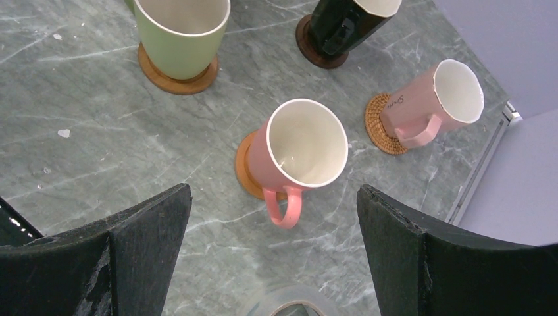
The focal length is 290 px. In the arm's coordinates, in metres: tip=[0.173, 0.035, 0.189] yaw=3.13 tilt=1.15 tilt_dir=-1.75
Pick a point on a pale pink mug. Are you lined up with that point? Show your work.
Pale pink mug: pixel (436, 105)
Where the gripper would land, going straight down: (220, 211)
Offset right in the image ≈ 0.220 m
Offset up in the image ≈ 0.120 m
Image right, in the arm's axes = (cos(yaw), sin(yaw)) = (cos(3.13), sin(3.13)) = (-1.000, 0.012)
Image up, in the arm's axes = (-sin(yaw), cos(yaw)) = (-0.012, -1.000)
Move = offset right × image right + offset up × image up = 0.220 × (-1.000, 0.012) + 0.120 × (-0.012, -1.000) = (-0.221, -0.117) m
New position = tip + move = (0.173, 0.035) + (-0.221, -0.117) = (-0.048, -0.082) m
Length of the move = √((-0.221)² + (-0.117)²) = 0.250 m
Lined up (within 0.02 m)? 0.250 ≥ 0.02, so no
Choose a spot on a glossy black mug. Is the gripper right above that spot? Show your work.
Glossy black mug: pixel (345, 20)
Where the gripper would land, going straight down: (220, 211)
Offset right in the image ≈ 0.117 m
Offset up in the image ≈ 0.215 m
Image right, in the arm's axes = (cos(yaw), sin(yaw)) = (cos(3.13), sin(3.13)) = (-1.000, 0.012)
Image up, in the arm's axes = (-sin(yaw), cos(yaw)) = (-0.012, -1.000)
Move = offset right × image right + offset up × image up = 0.117 × (-1.000, 0.012) + 0.215 × (-0.012, -1.000) = (-0.120, -0.214) m
New position = tip + move = (0.173, 0.035) + (-0.120, -0.214) = (0.053, -0.179) m
Length of the move = √((-0.120)² + (-0.214)²) = 0.245 m
Lined up (within 0.02 m)? 0.245 ≥ 0.02, so no
